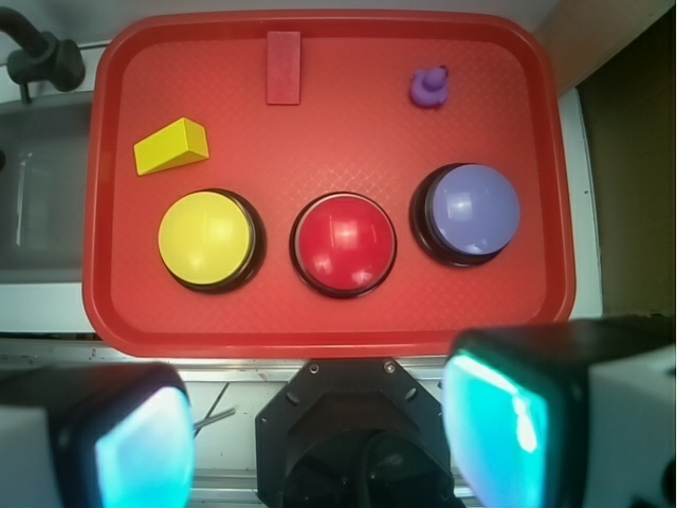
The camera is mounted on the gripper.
- lens-to-lavender button distance: 27 cm
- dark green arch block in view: nope
- the surface at x=552, y=33 depth (from camera): 30 cm
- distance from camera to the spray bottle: not visible
- purple duck (x, y): x=430, y=87
- the surface at x=26, y=318 distance from lens: 29 cm
- distance from camera to the yellow button: 26 cm
- viewer distance to the red wedge: 29 cm
